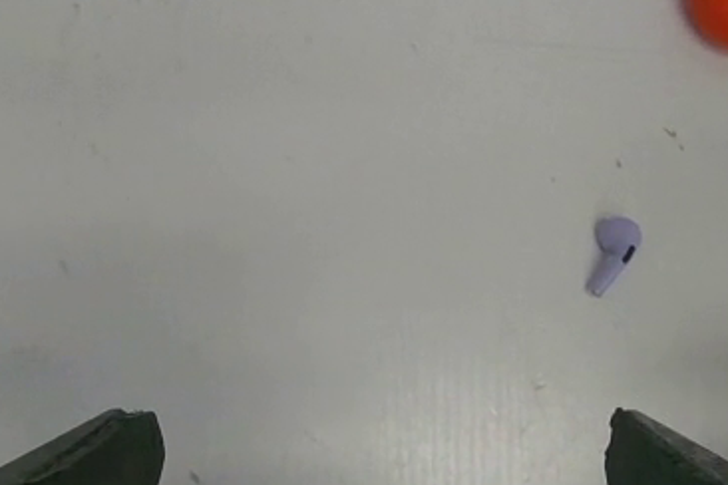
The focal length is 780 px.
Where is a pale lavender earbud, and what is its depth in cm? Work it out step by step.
Position in the image: (617, 233)
Endpoints: (610, 287), (620, 216)
Apparent span = sqrt((620 - 610)^2 + (287 - 216)^2) = 72 px
Actual span ≈ 2.9 cm
Depth = focal length * actual span / apparent span = 780 * 2.9 / 72 = 31.4 cm
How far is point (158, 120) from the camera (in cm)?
29.1
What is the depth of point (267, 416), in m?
0.29
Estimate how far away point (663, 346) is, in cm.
31.6
